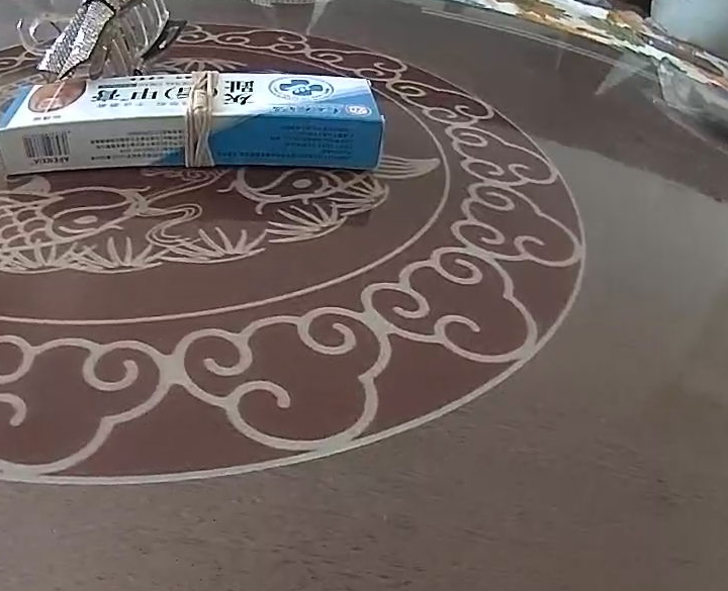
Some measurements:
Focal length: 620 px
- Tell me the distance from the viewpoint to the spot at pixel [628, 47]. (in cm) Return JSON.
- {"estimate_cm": 86.1}
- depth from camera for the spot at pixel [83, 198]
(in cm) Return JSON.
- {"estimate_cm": 20.0}
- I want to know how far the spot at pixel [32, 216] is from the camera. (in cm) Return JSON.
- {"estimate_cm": 19.0}
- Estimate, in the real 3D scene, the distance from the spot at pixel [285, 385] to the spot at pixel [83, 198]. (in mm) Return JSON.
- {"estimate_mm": 108}
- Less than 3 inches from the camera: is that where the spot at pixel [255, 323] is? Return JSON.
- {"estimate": false}
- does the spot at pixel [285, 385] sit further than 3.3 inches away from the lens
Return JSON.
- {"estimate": true}
